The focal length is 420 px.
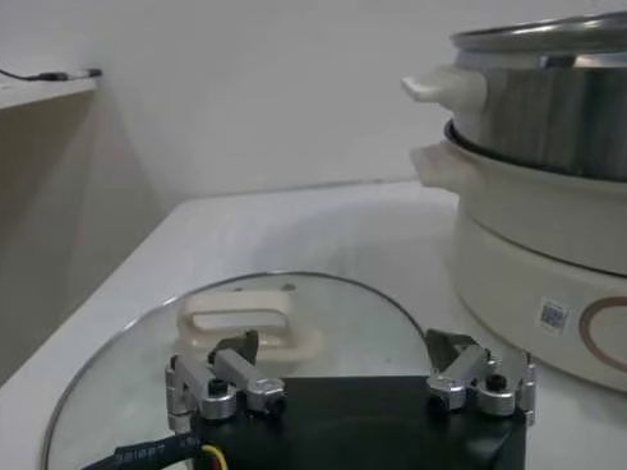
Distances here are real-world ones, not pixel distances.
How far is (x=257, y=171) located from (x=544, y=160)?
1.702 feet

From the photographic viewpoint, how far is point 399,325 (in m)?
0.35

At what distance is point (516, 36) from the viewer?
232mm

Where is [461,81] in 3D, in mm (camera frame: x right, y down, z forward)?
(95, -98, 269)

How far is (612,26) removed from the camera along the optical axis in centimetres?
19.3

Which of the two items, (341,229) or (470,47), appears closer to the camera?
(470,47)

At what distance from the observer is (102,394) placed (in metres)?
0.32

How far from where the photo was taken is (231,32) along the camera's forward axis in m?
0.61

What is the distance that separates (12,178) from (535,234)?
2.689 feet

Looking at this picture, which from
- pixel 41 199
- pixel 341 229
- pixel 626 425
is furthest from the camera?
pixel 41 199

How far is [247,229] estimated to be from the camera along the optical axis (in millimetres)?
587

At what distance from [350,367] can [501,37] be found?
0.24 m

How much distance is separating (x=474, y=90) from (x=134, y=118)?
572 millimetres

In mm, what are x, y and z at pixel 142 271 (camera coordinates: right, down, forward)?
(-207, 44, 509)

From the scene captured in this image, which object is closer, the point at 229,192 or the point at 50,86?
the point at 50,86

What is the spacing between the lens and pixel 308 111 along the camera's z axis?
65.4cm

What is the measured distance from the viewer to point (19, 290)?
0.84 meters

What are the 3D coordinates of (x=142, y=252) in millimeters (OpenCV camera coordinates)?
(-228, 23, 563)

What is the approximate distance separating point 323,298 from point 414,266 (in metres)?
0.11

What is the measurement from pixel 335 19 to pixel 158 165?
361mm

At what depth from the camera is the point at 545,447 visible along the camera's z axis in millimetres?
242

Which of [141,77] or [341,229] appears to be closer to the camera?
[341,229]

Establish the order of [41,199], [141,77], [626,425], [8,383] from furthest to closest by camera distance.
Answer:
[41,199] > [141,77] > [8,383] > [626,425]
